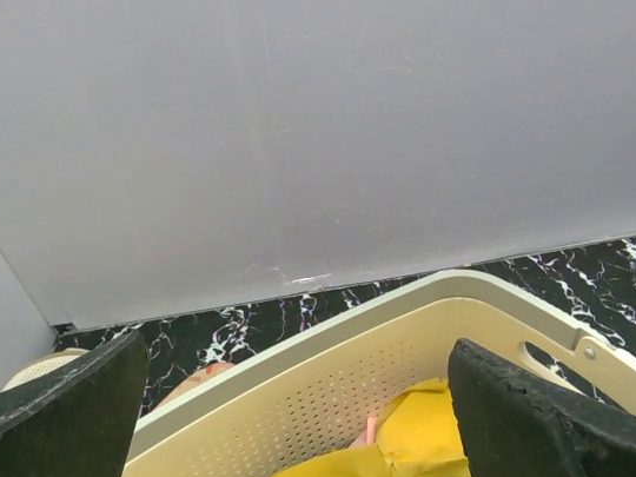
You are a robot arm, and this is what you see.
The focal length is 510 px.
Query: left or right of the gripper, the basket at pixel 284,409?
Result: left
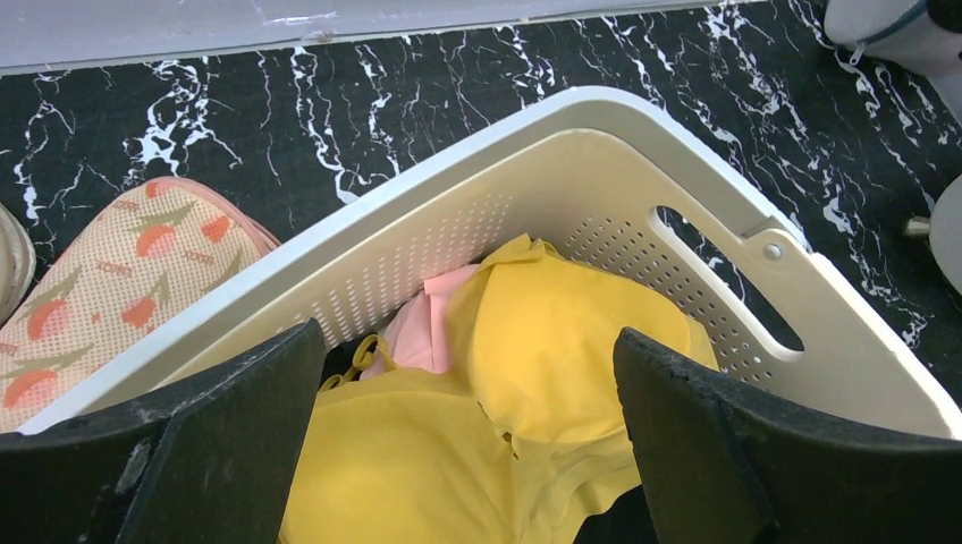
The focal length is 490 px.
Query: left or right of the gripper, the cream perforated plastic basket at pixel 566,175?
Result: right
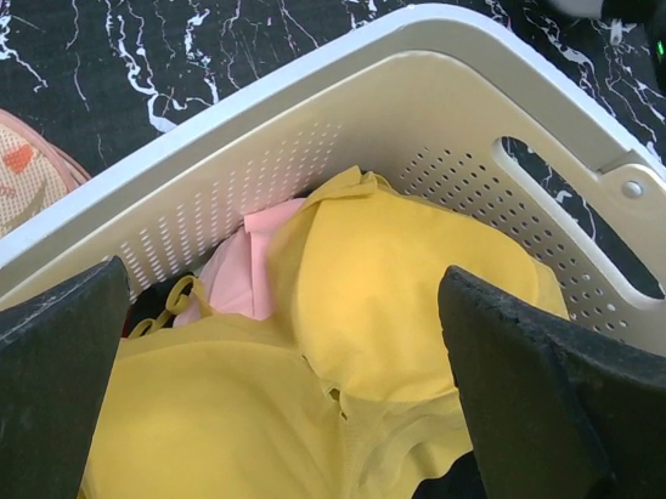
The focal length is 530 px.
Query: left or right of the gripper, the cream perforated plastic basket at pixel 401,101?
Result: right
